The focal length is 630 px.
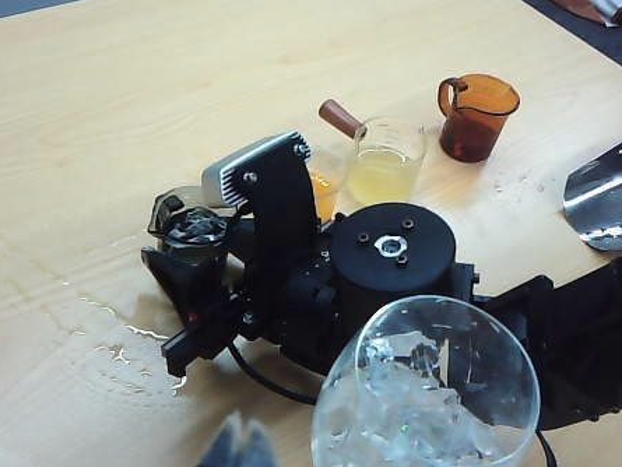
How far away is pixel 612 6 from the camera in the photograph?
229.5cm

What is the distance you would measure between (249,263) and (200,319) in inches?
1.78

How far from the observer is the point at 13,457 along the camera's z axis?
0.379 m

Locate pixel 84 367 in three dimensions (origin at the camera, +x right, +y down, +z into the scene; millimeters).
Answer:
(-149, 88, 420)

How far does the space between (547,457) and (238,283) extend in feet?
0.690

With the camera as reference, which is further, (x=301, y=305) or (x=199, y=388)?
(x=199, y=388)

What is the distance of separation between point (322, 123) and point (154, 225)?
0.226 meters

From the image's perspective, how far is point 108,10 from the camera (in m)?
0.683

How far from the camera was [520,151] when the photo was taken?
0.613 meters

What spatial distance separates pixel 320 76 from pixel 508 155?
0.204m

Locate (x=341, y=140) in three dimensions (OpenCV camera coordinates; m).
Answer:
(0.029, -0.088, 0.593)

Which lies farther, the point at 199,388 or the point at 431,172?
the point at 431,172

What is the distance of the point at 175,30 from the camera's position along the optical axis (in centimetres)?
67.4

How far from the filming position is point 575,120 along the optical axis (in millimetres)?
653

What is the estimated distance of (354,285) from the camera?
12.24 inches

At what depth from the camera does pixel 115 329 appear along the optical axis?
0.440 meters

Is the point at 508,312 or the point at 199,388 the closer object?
the point at 508,312

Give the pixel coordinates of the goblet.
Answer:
(427, 427)
